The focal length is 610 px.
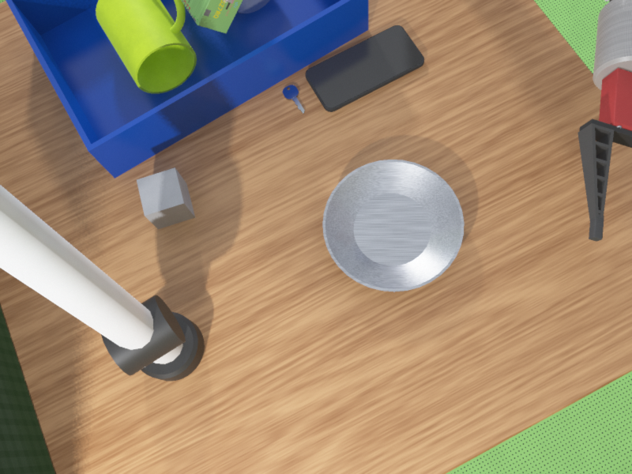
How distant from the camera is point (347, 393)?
65.4 cm

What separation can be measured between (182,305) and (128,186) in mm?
172

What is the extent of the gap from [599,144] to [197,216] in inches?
17.54

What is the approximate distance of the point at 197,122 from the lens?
76.1 centimetres

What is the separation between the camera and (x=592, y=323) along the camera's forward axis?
2.150ft

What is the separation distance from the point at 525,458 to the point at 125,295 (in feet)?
3.941

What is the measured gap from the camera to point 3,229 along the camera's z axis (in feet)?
1.251

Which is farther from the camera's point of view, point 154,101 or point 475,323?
point 154,101

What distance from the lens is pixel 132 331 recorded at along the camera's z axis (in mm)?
542

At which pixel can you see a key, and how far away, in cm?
(292, 95), 77.3 cm

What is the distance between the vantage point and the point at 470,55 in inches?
30.44

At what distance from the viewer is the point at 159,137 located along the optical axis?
742 millimetres

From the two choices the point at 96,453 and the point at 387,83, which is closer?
the point at 96,453

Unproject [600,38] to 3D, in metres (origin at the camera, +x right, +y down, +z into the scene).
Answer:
(0.291, -0.203, 0.621)

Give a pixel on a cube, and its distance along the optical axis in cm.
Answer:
[165,198], 69.4 cm

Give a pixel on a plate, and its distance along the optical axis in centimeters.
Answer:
[393,225], 70.6 centimeters

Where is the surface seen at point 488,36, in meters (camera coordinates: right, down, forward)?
(0.222, -0.257, 0.780)

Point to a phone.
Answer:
(364, 68)

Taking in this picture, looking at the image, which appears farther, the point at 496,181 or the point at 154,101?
the point at 154,101

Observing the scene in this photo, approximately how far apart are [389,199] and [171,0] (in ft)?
1.381

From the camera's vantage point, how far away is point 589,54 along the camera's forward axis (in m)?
1.739
